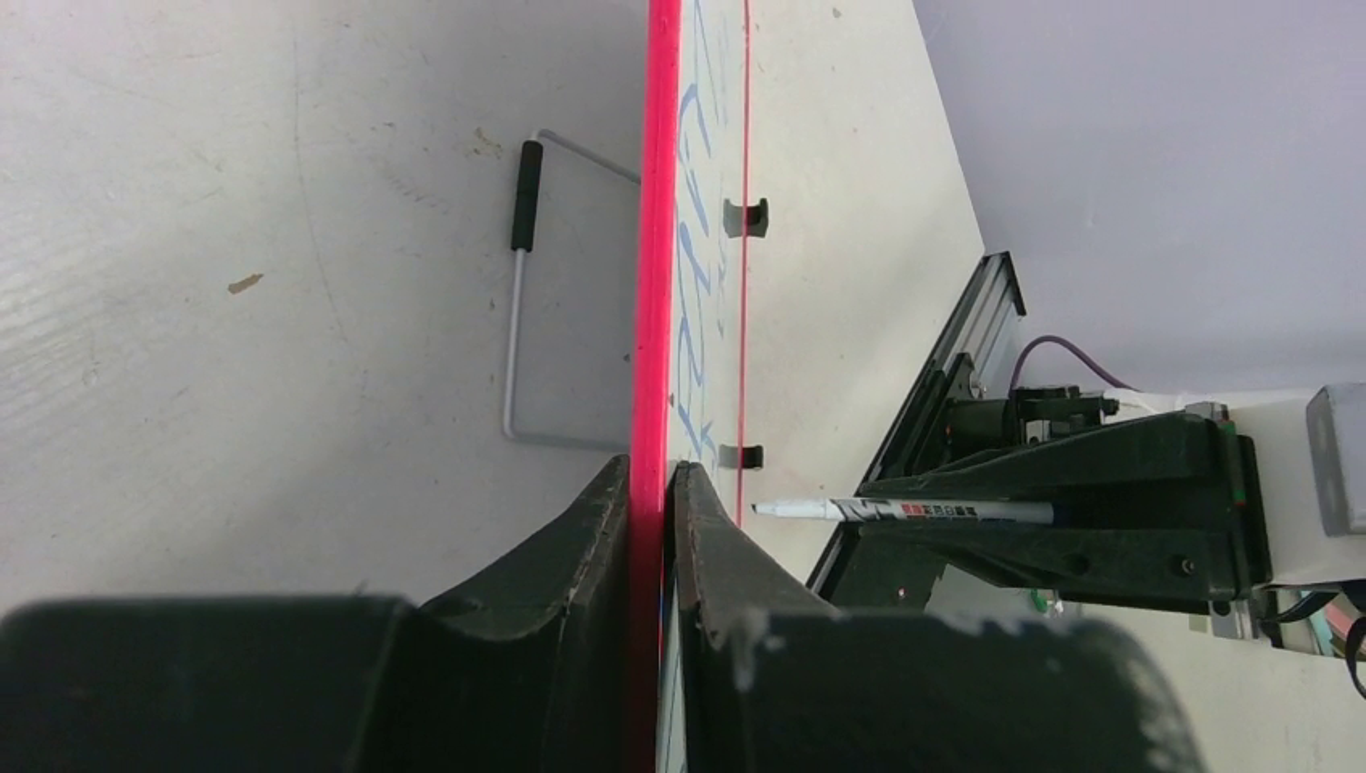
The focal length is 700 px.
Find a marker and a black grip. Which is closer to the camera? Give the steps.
Marker: pixel (907, 506), depth ≈ 28.4 cm
Black grip: pixel (529, 173), depth ≈ 33.5 cm
Compare the depths: 28.4 < 33.5
Closer: marker
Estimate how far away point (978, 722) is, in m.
0.03
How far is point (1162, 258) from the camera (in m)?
0.78
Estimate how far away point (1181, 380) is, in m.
0.85
